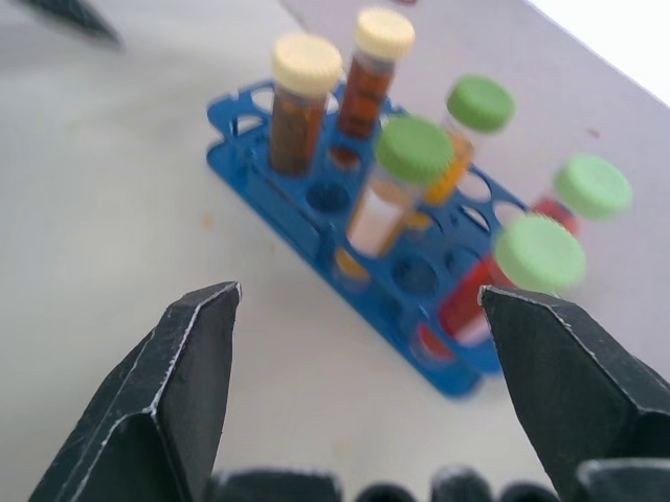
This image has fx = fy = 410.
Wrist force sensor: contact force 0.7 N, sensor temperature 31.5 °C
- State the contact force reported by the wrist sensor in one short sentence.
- The wrist sensor reports a contact force of 0.7 N.
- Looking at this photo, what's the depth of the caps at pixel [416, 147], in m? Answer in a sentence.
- The caps at pixel [416, 147] sits about 0.175 meters away.
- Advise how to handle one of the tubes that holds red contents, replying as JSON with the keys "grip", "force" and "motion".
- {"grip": "close the fingers evenly around the cap or upper body", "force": "gentle", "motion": "lift slowly along the tube's axis until it clears its slot"}
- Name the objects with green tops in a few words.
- Capped tubes or vials
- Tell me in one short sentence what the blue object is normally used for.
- It is normally used to hold tubes or vials upright.
